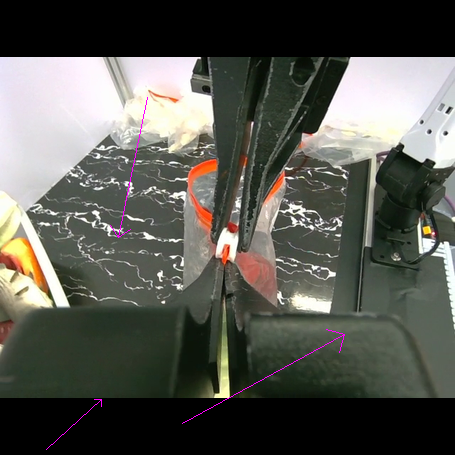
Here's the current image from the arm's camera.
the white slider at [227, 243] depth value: 0.133 meters
